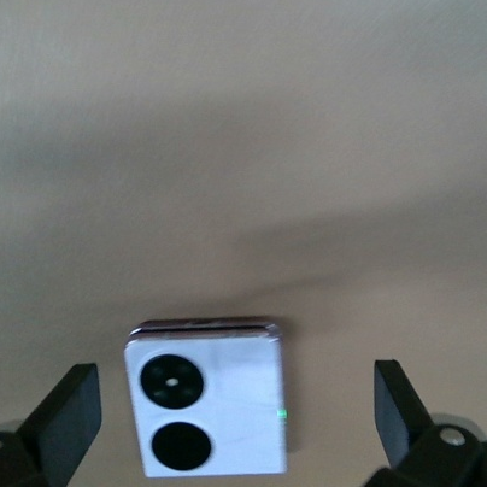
What lateral and vertical jog brings the TCP onto the line toward the phone?
Answer:
left by 19 mm; down by 32 mm
How far forward is the phone, measured from the fingertips along where the gripper points?
Answer:
55 mm
